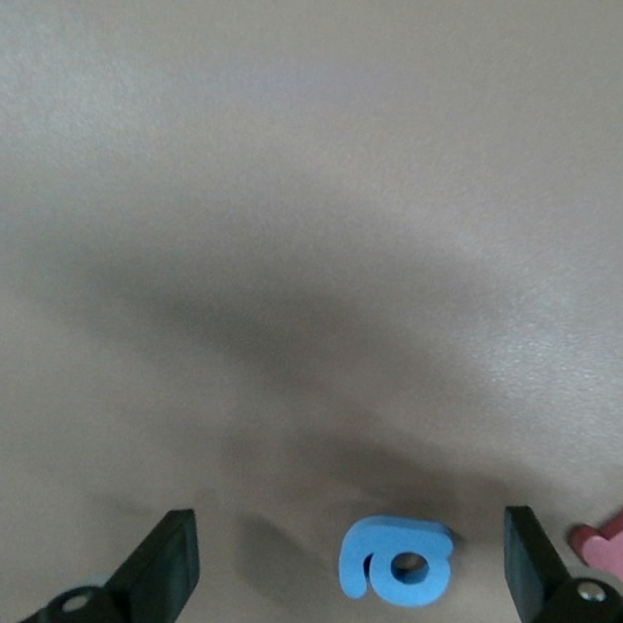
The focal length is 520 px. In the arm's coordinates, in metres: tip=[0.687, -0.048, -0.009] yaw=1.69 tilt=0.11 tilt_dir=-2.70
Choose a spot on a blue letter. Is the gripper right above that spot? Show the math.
Blue letter: at (397, 561)
Where the gripper would land: (351, 515)
Gap right in the image ≈ 0.015 m
Gap up in the image ≈ -0.013 m
Image right, in the arm's axes = (cos(yaw), sin(yaw)) = (cos(1.69), sin(1.69)) = (-0.119, 0.993)
Image up, in the arm's axes = (-sin(yaw), cos(yaw)) = (-0.993, -0.119)
Move = gap right × image right + gap up × image up = 0.015 × (-0.119, 0.993) + (-0.013) × (-0.993, -0.119) = (0.011, 0.016) m
Goal = tip + move = (0.687, -0.048) + (0.011, 0.016) = (0.698, -0.032) m
Distance to move = √(0.011² + 0.016²) = 0.019 m
Lined up (within 0.02 m)? 0.019 < 0.02, so yes
